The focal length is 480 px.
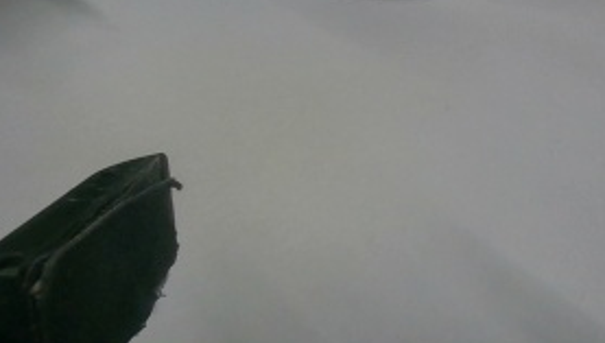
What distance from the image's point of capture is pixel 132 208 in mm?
80

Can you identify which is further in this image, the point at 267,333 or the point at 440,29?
the point at 440,29

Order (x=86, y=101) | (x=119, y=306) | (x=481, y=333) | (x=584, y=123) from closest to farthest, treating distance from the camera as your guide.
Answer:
(x=119, y=306)
(x=481, y=333)
(x=584, y=123)
(x=86, y=101)

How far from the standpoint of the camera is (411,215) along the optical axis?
196mm

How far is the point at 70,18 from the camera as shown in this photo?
33.9 cm

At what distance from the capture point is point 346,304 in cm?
16.8

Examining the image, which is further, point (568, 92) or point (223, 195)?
point (568, 92)

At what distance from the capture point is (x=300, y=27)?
0.32 m

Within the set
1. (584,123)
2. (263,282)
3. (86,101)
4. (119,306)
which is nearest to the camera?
(119,306)

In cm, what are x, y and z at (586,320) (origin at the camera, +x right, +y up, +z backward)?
(9.8, -5.2, -15.7)

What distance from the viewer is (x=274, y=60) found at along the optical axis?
290 millimetres

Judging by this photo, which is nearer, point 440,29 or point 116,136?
point 116,136

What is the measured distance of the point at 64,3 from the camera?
35.6 centimetres

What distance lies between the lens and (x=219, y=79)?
0.905ft

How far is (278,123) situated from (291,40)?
88mm

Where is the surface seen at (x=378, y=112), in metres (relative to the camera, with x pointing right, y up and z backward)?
(0.041, 0.031, -0.248)

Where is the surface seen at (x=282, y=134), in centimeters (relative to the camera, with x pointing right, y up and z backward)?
(-0.9, 1.9, -23.8)

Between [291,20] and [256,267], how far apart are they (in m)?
0.20

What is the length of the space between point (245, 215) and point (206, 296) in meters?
0.04

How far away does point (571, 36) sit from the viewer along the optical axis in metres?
0.30

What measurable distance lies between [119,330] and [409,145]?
0.17 m

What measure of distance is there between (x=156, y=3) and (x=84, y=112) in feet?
0.44

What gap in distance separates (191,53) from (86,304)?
0.816 feet
